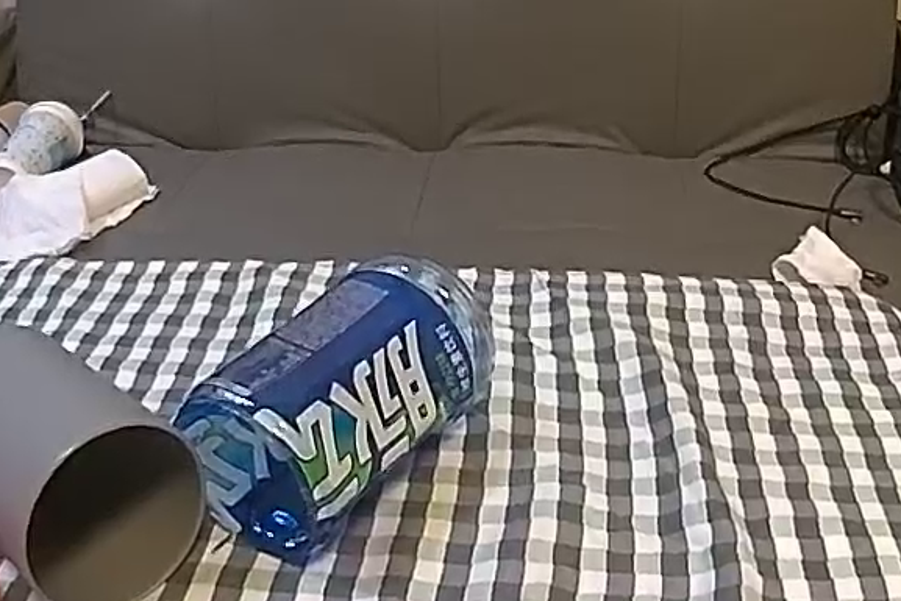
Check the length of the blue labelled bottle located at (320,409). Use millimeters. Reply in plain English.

Looks like 122 millimeters.

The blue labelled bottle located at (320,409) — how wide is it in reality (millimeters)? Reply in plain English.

Somewhere near 62 millimeters.

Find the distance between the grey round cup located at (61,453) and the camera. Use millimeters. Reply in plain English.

Depth: 268 millimeters.

